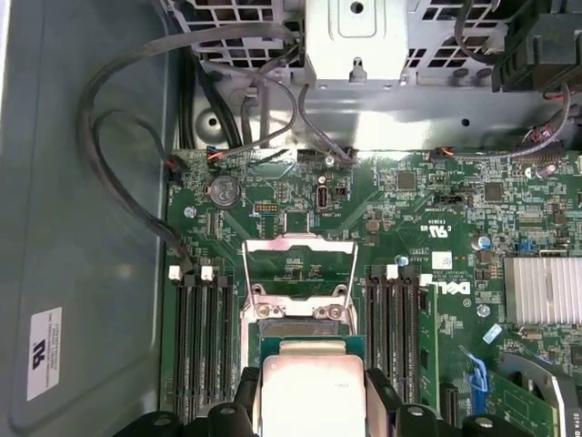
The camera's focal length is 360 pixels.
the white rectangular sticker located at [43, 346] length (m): 0.03
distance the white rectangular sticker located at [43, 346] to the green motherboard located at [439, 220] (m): 0.23
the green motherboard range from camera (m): 0.24
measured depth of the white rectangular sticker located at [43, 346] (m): 0.13
